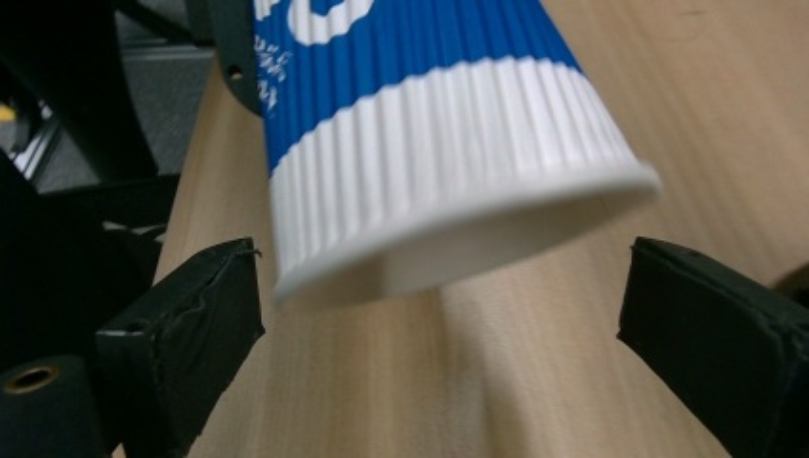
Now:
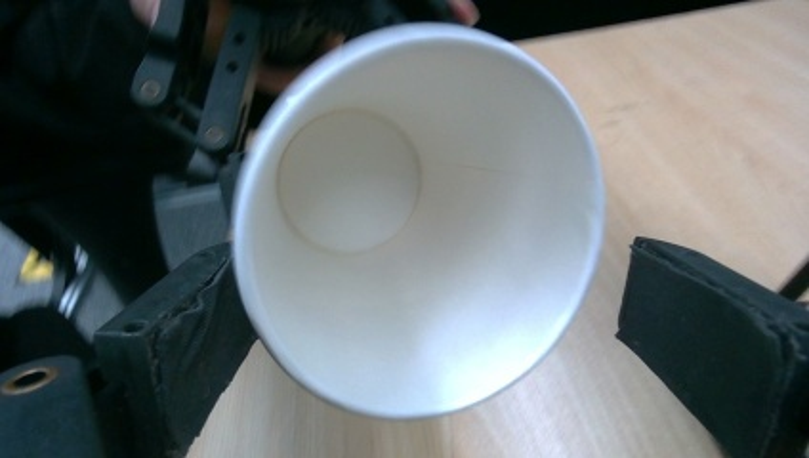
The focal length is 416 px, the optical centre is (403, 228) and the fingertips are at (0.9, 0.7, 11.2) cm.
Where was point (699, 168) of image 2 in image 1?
[792, 83]
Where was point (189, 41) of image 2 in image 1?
out of view
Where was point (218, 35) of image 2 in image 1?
out of view
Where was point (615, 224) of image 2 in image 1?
[681, 135]
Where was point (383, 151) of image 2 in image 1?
out of view
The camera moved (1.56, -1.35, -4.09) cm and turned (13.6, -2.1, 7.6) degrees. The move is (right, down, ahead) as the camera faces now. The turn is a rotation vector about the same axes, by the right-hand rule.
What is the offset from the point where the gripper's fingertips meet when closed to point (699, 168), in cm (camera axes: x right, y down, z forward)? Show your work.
In image 1: (792, 83)
Lens distortion: small
Corrected for the turn = (792, 83) rotated by (-13.6, 2.1, -7.6) degrees = (779, 135)
Disparity in x = 779 - 699 = 80 px
Pixels from centre = 779 - 403 = 376 px
Depth = (focal length × move right - pixels from centre × move ahead) / disparity = (416 × 1.56 - 376 × (-4.09)) / 80 = (648.96 - (-1537.84)) / 80 = 2186.8 / 80 = 27.3 cm
Right of the camera ≈ 19.6 cm
Down from the camera ≈ -4.0 cm
Offset = (right, down, depth) - fingertips = (19.6, -4.0, 27.3) - (0.9, 0.7, 11.2) = (18.7, -4.7, 16.1) cm
Between the fingers? no
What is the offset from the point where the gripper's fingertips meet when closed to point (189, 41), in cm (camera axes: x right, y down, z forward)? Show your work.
In image 1: out of view, so can't triangulate
Depth ≈ 13.8 cm
Right of the camera = (x - centre x) × depth / focal length = (189 - 403) × 13.8 / 416 = -7.1 cm
Down from the camera = (y - centre y) × depth / focal length = (41 - 228) × 13.8 / 416 = -6.2 cm
Offset = (right, down, depth) - fingertips = (-7.1, -6.2, 13.8) - (0.9, 0.7, 11.2) = (-8.0, -6.9, 2.6) cm
Between the fingers? no
